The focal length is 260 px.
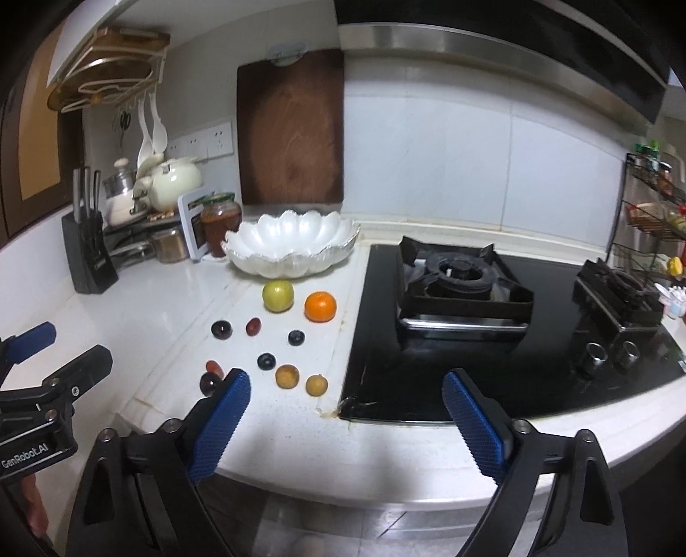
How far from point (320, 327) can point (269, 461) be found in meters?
0.20

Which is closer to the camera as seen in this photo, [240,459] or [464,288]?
[240,459]

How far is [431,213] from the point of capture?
1.981ft

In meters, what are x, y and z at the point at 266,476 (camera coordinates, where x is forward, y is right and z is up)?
(0.183, -0.070, -0.159)

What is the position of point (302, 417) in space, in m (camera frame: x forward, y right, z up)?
(0.240, -0.044, -0.122)

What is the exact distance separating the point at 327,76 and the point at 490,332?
59.6 centimetres

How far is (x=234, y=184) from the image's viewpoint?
630 mm

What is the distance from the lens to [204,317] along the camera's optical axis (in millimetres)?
383

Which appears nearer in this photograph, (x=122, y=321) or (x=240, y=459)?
(x=240, y=459)

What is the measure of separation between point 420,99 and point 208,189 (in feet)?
1.84

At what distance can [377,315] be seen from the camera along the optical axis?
0.37m

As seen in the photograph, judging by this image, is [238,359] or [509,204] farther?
[509,204]

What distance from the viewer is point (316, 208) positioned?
25.09 inches

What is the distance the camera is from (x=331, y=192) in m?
0.58

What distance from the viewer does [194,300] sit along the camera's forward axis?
42.5cm

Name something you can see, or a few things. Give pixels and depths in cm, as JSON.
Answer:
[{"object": "dark glossy fruit", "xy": [209, 382], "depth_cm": 24.9}]

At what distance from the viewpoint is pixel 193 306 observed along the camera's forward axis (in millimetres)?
409

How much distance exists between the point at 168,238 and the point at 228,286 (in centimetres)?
26.0
